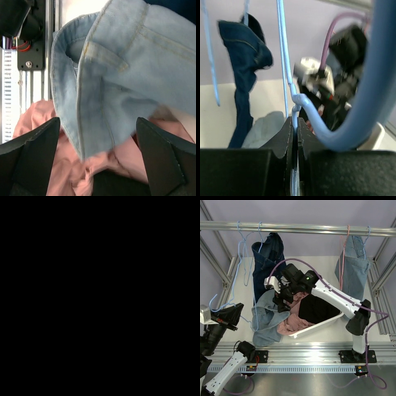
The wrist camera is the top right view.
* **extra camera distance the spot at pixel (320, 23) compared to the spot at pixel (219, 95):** 11.7 centimetres
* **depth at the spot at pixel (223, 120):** 63.7 centimetres
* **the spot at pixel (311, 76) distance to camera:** 25.4 centimetres
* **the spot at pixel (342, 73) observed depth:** 31.9 centimetres
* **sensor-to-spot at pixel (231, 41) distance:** 34.8 centimetres
